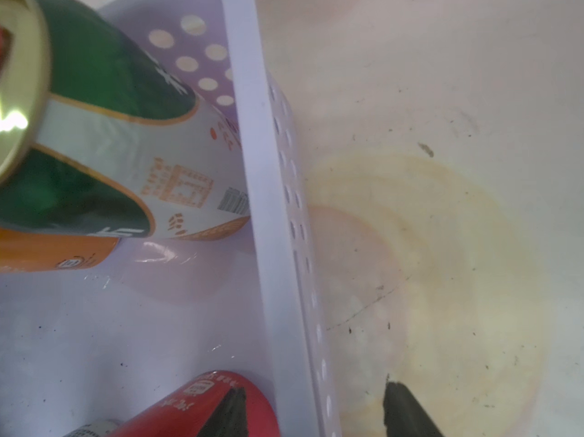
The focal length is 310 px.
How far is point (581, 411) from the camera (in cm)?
13.3
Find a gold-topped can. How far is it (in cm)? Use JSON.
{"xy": [47, 129], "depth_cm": 7.3}
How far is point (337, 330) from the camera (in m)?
0.163
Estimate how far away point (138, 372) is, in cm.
19.1
